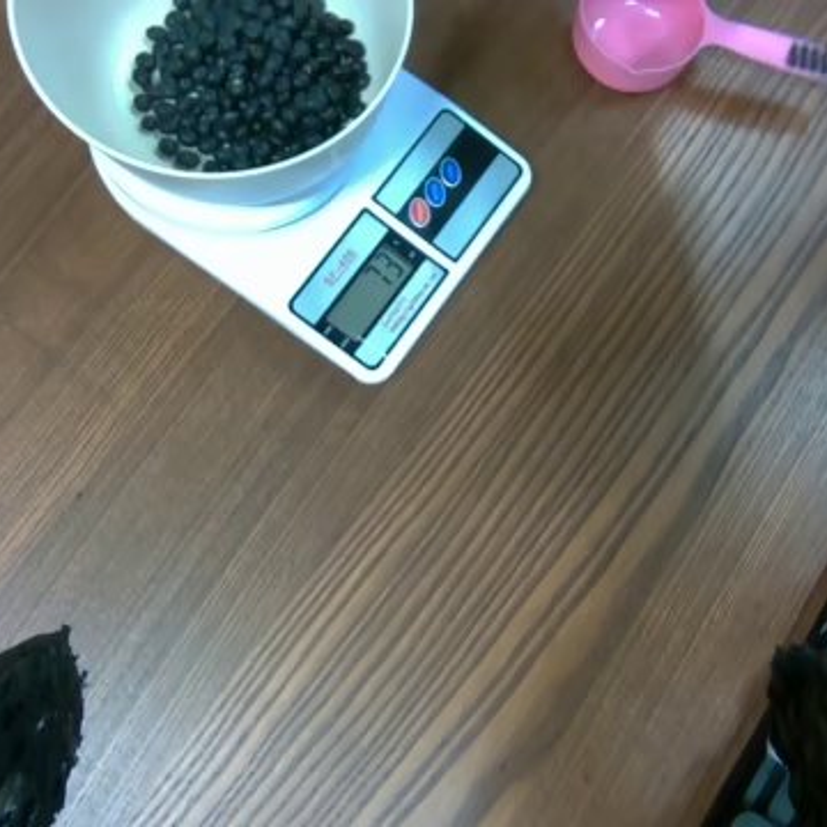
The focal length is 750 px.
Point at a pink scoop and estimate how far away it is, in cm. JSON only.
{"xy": [637, 35], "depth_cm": 41.8}
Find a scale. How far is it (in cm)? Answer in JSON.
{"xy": [352, 256], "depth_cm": 38.0}
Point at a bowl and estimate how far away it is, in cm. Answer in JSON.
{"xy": [76, 35], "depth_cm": 33.6}
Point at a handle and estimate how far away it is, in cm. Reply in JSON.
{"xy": [795, 56], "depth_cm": 42.2}
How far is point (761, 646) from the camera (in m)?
0.390
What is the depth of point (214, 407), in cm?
38.2
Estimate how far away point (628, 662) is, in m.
0.382
